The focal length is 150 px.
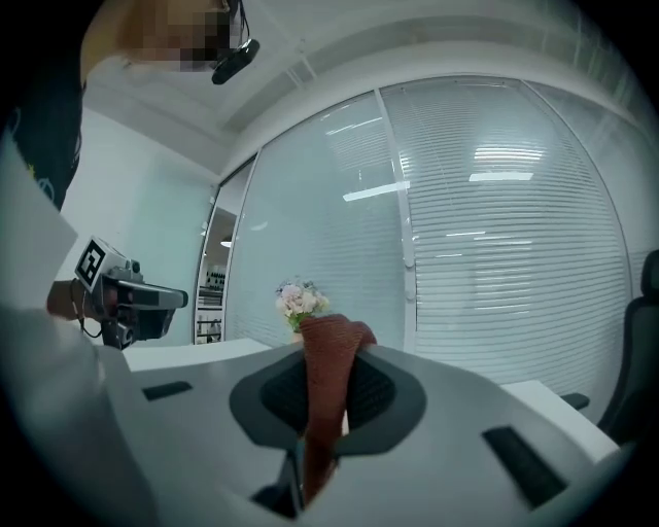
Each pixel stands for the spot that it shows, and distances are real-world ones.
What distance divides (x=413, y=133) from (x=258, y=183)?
105.4cm

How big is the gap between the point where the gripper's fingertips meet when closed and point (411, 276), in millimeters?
419

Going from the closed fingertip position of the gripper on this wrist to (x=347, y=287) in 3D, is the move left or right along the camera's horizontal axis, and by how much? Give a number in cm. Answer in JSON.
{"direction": "right", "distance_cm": 6.3}

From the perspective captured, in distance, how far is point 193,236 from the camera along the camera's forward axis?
4.676ft

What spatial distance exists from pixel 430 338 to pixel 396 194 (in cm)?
49.3

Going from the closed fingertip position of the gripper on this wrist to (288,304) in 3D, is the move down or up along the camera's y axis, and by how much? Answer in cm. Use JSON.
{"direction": "down", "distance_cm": 8.0}

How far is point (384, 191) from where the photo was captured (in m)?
0.55

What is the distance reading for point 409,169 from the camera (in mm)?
510

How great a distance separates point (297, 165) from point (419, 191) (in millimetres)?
736

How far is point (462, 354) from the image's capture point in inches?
12.64

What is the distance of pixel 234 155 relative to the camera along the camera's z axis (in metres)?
1.59

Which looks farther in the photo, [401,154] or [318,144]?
[318,144]

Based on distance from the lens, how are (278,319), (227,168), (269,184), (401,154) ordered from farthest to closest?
(227,168), (269,184), (278,319), (401,154)

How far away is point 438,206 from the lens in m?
0.44

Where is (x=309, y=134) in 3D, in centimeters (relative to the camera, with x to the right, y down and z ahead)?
(-15.5, -87.1, 88.9)

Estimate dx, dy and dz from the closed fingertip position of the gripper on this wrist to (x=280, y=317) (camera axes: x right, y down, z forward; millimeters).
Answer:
(-234, 213, 579)

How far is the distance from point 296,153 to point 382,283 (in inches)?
38.37

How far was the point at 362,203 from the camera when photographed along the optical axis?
1.927 feet

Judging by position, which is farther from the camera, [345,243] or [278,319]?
[278,319]

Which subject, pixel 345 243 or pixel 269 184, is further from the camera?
pixel 269 184

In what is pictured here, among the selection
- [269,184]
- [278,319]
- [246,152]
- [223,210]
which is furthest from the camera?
[223,210]

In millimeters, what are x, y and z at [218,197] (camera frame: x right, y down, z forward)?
(-1478, -835, 1684)

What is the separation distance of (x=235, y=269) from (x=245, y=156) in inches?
48.69

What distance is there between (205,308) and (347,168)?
98.14 inches

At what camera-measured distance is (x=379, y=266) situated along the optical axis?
0.51 m

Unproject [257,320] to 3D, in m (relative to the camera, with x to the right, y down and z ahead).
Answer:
(-0.399, 0.322, 0.762)

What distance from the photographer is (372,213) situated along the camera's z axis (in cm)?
55.8
